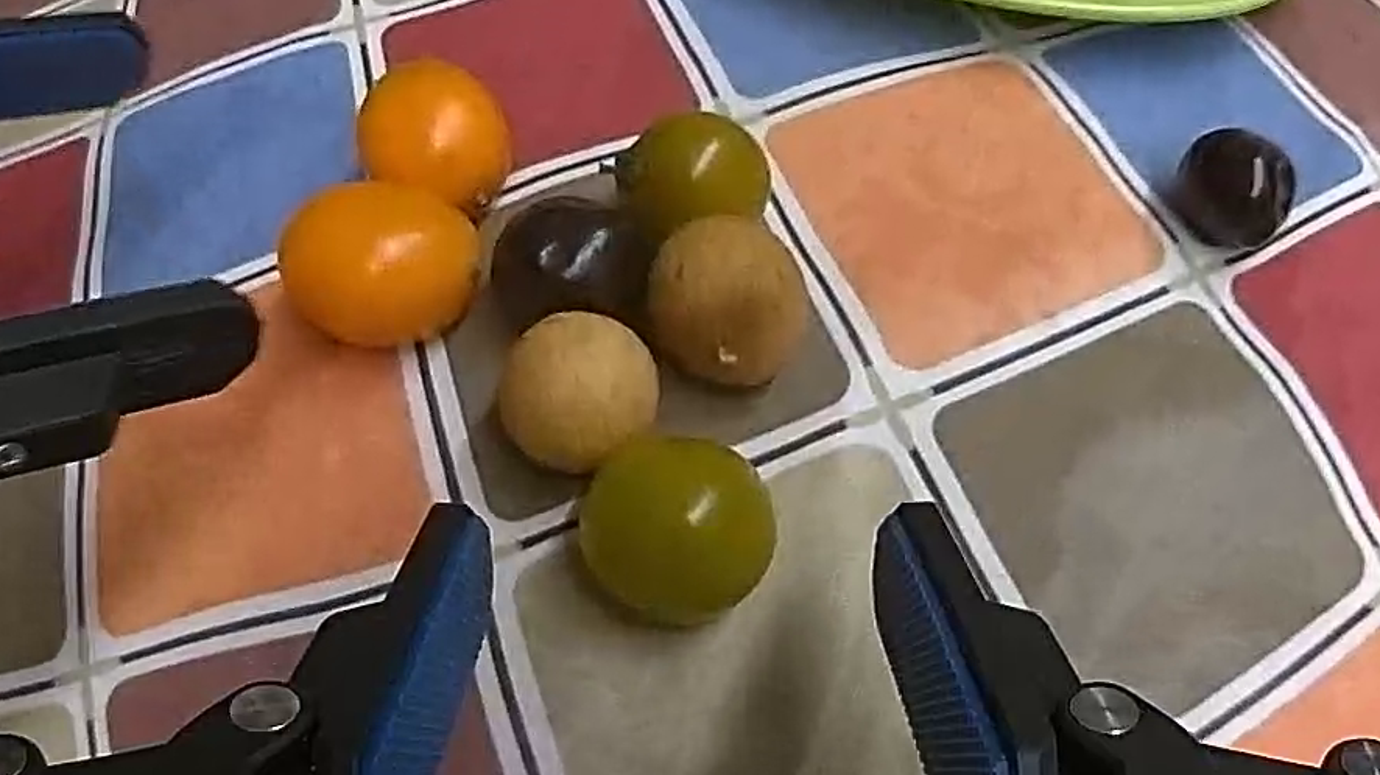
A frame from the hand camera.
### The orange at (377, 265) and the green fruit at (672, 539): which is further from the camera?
The orange

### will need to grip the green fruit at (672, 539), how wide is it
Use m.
0.028 m

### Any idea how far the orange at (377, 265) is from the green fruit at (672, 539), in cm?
7.1 cm

